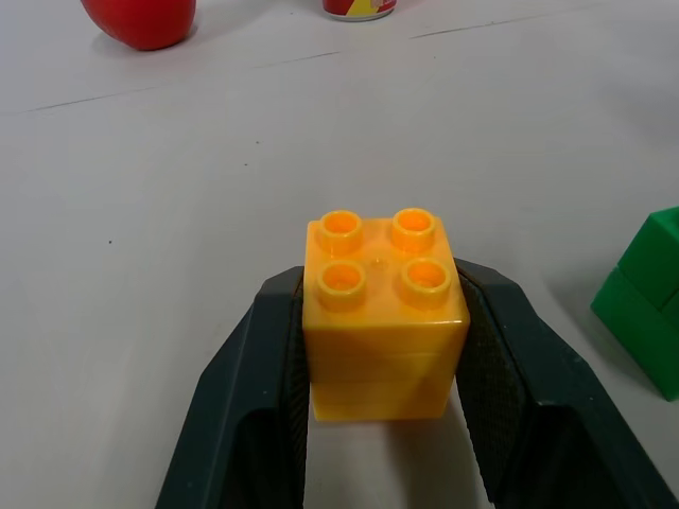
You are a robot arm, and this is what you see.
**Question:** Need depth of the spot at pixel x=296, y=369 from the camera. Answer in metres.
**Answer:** 0.069 m

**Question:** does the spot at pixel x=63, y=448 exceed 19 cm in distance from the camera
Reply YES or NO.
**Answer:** NO

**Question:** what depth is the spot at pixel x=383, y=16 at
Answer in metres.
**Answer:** 0.291 m

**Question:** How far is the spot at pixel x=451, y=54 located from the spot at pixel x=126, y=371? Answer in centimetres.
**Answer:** 23.9 cm

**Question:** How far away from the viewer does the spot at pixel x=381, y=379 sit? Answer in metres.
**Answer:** 0.088 m

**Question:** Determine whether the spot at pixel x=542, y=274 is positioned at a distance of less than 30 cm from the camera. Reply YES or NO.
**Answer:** YES

